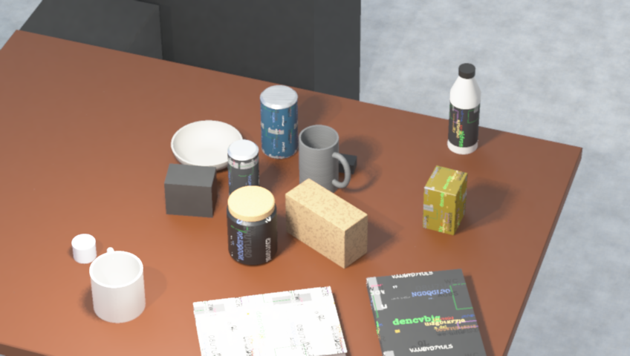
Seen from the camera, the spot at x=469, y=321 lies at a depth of 10.4ft.
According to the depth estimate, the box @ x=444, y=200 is 10.9ft from the camera.
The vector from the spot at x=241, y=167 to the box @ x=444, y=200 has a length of 1.1ft.
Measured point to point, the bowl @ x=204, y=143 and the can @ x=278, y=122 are 0.5ft apart.
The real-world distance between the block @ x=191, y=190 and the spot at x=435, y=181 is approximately 1.4ft.
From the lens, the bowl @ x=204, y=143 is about 11.6ft away.
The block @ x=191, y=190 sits 11.0ft from the camera.
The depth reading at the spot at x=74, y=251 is 10.8ft.
